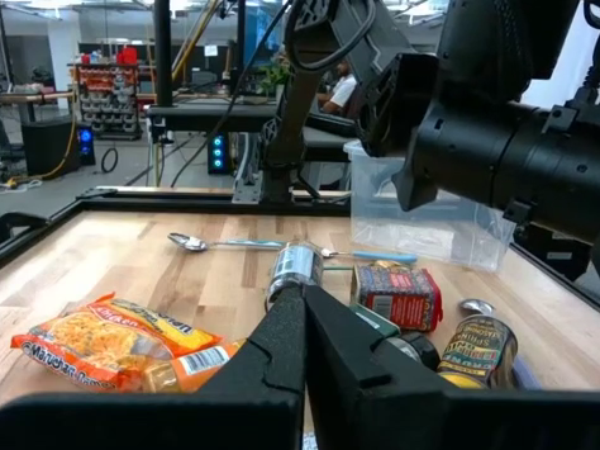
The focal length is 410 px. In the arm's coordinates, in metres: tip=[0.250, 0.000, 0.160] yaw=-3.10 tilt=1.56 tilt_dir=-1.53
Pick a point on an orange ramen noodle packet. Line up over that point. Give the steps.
Orange ramen noodle packet: pixel (118, 345)
Spot straight below the gripper: below the image
Offset right in the image: about -0.124 m
Offset up in the image: about 0.177 m
Image right, in the arm's axes = (cos(yaw), sin(yaw)) = (cos(-3.10), sin(-3.10)) = (-0.999, -0.042)
Image up, in the arm's axes = (-sin(yaw), cos(yaw)) = (0.042, -0.999)
Move = offset right * image right + offset up * image up = -0.124 * (-0.999, -0.042) + 0.177 * (0.042, -0.999) = (0.131, -0.172) m
Goal = tip + move = (0.250, 0.000) + (0.131, -0.172) = (0.381, -0.172) m
Length of the move = sqrt(0.131^2 + (-0.172)^2) = 0.216 m
Lined up already (within 0.02 m)? 0.216 >= 0.02, so no
